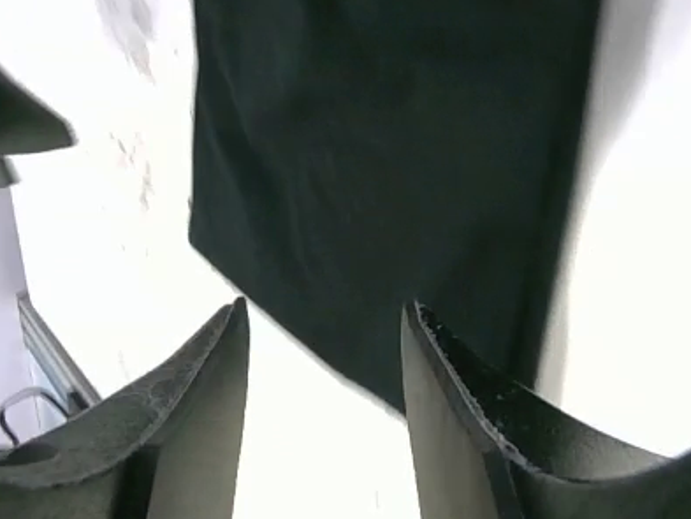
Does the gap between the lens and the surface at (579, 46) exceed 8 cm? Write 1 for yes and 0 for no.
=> 1
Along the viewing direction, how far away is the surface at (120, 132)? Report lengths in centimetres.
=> The surface at (120, 132) sits about 48.6 cm away.
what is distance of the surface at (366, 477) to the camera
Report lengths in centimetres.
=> I'd estimate 34.8 cm.
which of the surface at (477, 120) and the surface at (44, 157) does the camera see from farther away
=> Looks like the surface at (44, 157).
